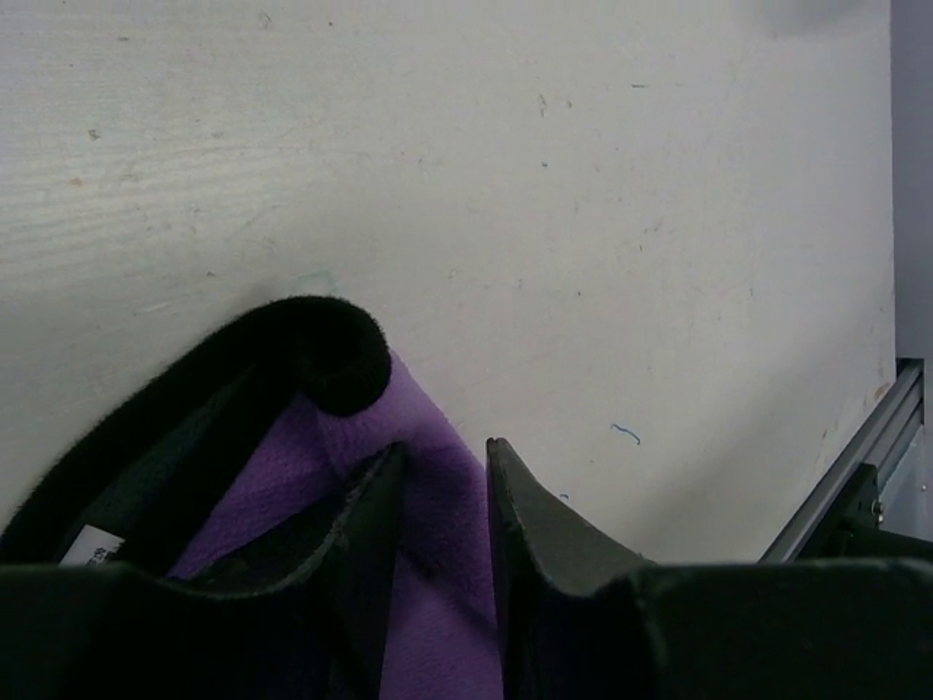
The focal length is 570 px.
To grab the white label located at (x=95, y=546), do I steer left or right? Left
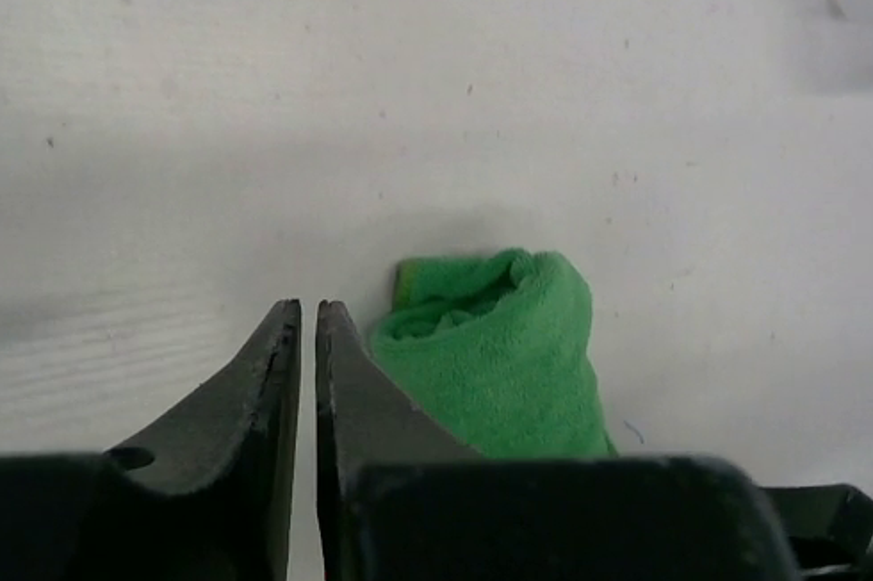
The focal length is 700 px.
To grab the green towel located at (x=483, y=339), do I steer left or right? Right
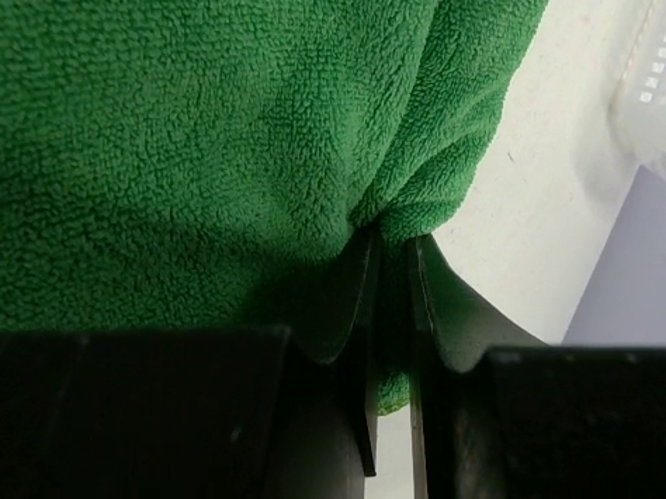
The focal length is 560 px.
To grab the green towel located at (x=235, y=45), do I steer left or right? Left
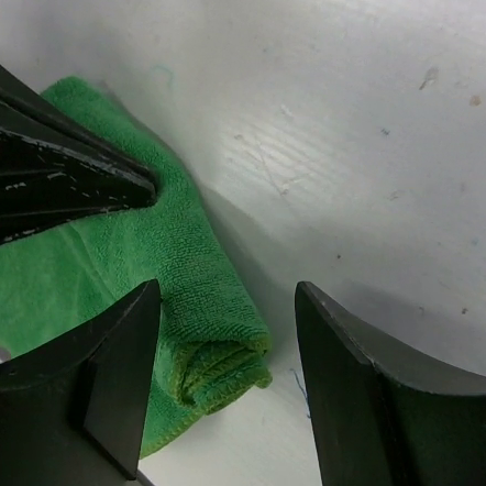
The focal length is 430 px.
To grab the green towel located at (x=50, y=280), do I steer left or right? Left
